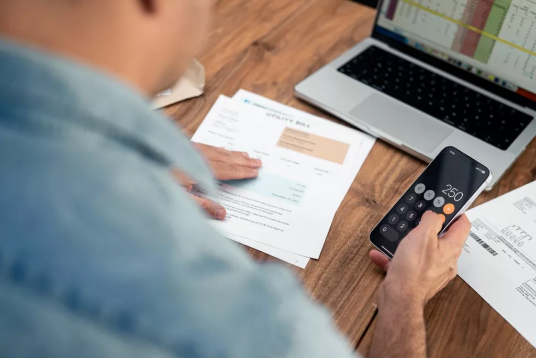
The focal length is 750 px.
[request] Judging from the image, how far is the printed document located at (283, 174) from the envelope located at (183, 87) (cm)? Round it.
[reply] 22 centimetres
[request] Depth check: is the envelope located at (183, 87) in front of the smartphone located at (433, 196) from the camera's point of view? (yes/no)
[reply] no
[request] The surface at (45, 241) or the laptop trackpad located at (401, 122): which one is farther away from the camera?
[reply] the laptop trackpad located at (401, 122)
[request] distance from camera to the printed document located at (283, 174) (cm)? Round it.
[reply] 101 centimetres
